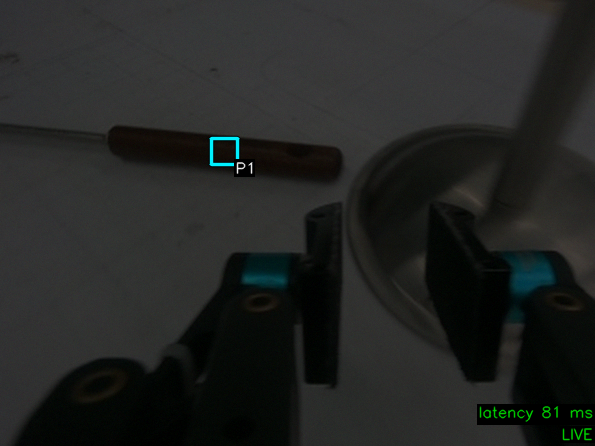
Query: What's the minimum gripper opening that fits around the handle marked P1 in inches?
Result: Just about 0.6 inches.
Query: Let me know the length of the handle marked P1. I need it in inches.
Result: Approximately 4.9 inches.
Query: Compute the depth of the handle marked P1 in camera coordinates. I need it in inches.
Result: Roughly 8.2 inches.
